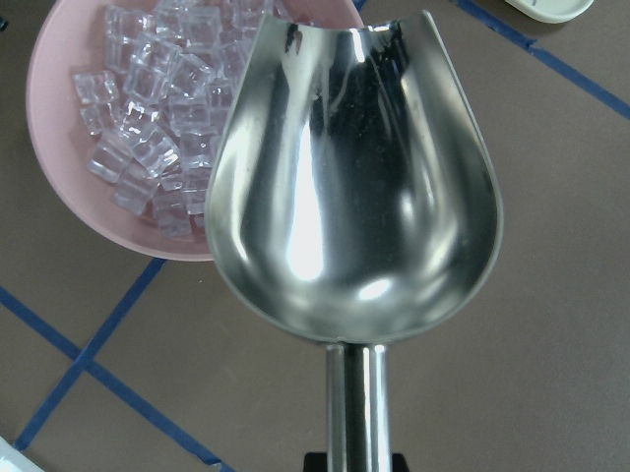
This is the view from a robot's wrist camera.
Out of the spot at pixel column 440, row 111 and the spot at pixel column 216, row 401, closest to the camera is the spot at pixel column 440, row 111.
The 3D distance between the spot at pixel column 399, row 302 and the spot at pixel column 519, row 106 comes to 28.2 cm.
Relative to the camera, the spot at pixel column 128, row 234 sits at a depth of 26.1 cm.
From where the picture was taken, the spot at pixel column 410, row 41 is about 16.3 cm away.
The spot at pixel column 399, row 302 appears at a camera distance of 13.3 cm.
From where the picture was taken, the spot at pixel column 519, row 106 is about 35.1 cm away.
In camera coordinates, the spot at pixel column 174, row 79 has a depth of 30.7 cm.
